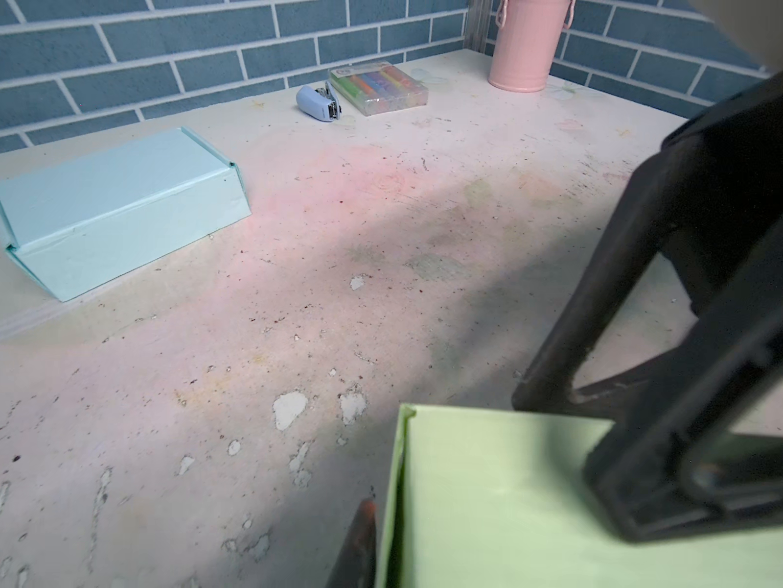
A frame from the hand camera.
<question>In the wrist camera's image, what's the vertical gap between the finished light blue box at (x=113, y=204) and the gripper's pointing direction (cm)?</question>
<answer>up by 5.2 cm</answer>
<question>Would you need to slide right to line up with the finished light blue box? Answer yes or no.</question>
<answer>no</answer>
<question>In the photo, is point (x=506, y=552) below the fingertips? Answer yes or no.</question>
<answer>yes</answer>
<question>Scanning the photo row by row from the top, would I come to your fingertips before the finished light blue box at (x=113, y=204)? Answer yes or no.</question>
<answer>no</answer>
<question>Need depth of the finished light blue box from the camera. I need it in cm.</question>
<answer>approx. 23.6 cm</answer>
